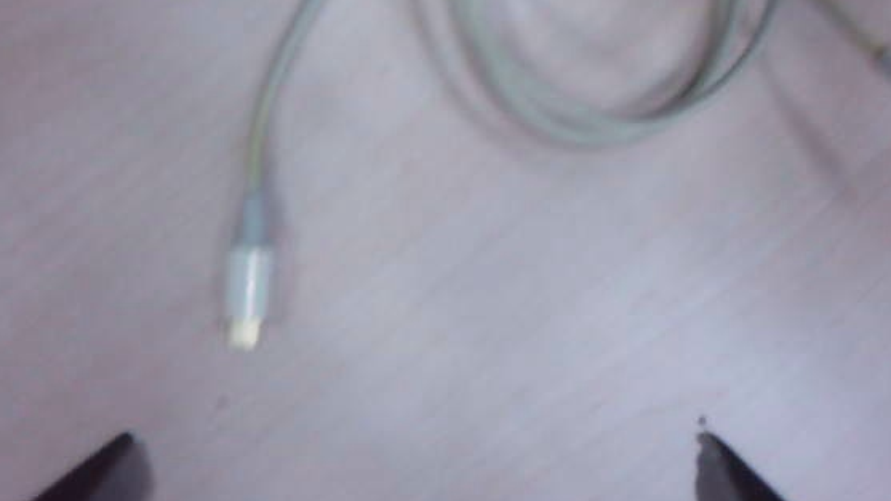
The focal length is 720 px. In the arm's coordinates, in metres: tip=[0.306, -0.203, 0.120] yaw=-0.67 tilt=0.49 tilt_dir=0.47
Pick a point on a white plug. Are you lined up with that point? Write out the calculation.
White plug: pixel (251, 290)
Going straight down, the gripper lands at: (370, 290)
Gap right in the image ≈ -0.028 m
Gap up in the image ≈ 0.002 m
Image right, in the arm's axes = (cos(yaw), sin(yaw)) = (cos(-0.67), sin(-0.67)) = (0.784, -0.621)
Image up, in the arm's axes = (-sin(yaw), cos(yaw)) = (0.621, 0.784)
Move = gap right * image right + gap up * image up = -0.028 * (0.784, -0.621) + 0.002 * (0.621, 0.784) = (-0.021, 0.019) m
New position = tip + move = (0.306, -0.203) + (-0.021, 0.019) = (0.285, -0.184) m
Distance to move = sqrt((-0.021)^2 + 0.019^2) = 0.028 m
Lined up (within 0.02 m)? 0.028 >= 0.02, so no
